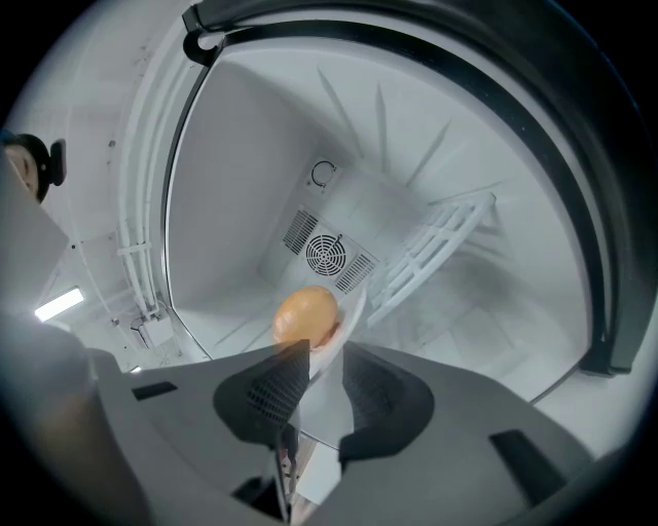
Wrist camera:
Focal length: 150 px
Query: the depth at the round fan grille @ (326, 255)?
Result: I'd say 299 mm.
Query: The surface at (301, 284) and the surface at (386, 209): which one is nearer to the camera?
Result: Closer: the surface at (386, 209)
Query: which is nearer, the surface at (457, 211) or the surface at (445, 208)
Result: Going with the surface at (457, 211).
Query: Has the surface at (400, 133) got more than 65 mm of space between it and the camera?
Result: yes
